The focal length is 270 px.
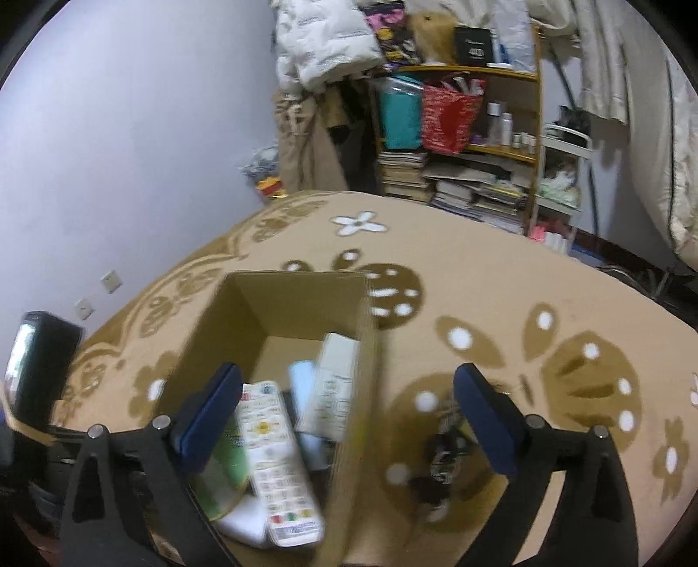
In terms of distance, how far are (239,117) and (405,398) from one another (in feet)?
4.471

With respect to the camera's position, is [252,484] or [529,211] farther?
[529,211]

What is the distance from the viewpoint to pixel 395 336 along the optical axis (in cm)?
29.1

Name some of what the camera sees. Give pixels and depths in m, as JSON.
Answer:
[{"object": "green oval card", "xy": [224, 458], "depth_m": 0.186}, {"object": "tag", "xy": [440, 453], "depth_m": 0.194}, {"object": "cluttered shelf", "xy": [462, 144], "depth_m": 0.803}, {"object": "open cardboard box", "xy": [288, 301], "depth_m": 0.259}]

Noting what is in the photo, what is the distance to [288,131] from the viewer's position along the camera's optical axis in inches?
40.58

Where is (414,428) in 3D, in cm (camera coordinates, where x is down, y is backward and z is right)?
(12.8, -21.9, 6.1)

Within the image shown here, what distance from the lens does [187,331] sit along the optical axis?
1.124ft

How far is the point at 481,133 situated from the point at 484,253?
810 millimetres

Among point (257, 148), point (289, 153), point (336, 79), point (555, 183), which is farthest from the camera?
point (257, 148)

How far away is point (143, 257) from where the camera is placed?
3.171 feet

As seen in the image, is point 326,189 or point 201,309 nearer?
point 201,309

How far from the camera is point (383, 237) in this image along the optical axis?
16.93 inches

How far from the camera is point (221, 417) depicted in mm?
84

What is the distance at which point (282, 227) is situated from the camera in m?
0.528

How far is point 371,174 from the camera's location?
3.985ft

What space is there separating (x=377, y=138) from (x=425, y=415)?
1.105 m

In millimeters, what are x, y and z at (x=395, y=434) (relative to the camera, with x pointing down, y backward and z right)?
(132, -219, 44)

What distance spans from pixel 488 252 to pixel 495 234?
0.202 feet
